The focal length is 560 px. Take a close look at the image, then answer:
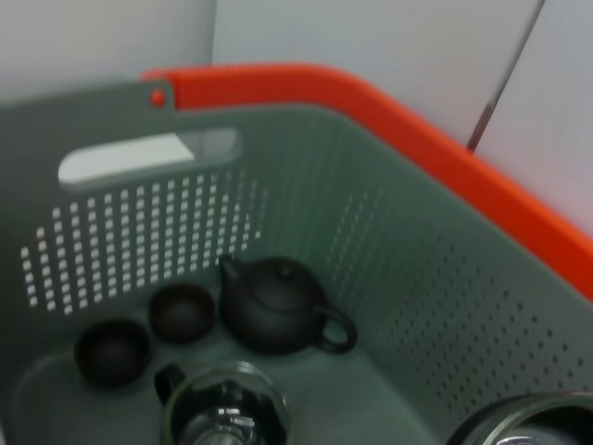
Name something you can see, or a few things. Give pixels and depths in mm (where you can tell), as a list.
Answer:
- black teapot (278,300): 408 mm
- glass teacup (524,422)

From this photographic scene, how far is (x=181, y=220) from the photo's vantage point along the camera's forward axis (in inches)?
15.38

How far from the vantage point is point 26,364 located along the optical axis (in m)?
0.37

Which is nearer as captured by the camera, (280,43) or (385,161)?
(385,161)

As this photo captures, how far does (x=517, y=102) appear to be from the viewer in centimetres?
35.2

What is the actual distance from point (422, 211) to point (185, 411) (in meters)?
0.20

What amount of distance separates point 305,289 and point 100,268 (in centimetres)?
14.4

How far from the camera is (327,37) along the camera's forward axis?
521 millimetres

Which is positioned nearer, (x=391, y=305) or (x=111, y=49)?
(x=391, y=305)

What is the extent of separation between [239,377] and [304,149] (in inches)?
6.39

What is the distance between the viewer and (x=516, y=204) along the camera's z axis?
314 mm

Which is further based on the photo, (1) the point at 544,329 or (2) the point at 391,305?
(2) the point at 391,305

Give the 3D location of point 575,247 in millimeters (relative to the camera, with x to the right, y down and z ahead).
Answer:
(142, 12, 294)

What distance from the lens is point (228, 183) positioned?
0.39 m

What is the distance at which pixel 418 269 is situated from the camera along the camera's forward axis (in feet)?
1.24

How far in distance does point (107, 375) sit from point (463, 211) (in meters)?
0.25

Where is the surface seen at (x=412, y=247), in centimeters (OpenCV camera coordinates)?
(7.4, 1.4, 37.5)

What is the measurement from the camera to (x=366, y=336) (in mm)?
439
